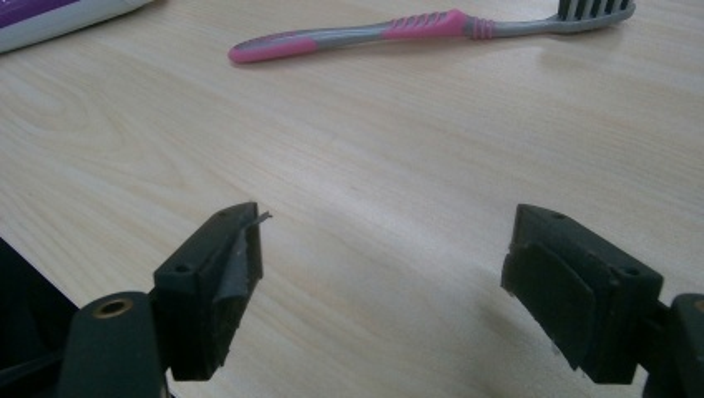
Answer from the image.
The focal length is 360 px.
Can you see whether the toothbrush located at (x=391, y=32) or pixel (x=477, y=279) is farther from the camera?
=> toothbrush located at (x=391, y=32)
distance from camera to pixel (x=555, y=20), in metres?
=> 0.162
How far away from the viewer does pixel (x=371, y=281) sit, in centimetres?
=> 12.9
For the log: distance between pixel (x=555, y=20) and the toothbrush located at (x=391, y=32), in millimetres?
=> 74
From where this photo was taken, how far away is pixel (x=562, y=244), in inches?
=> 2.9
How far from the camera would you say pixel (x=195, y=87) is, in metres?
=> 0.187
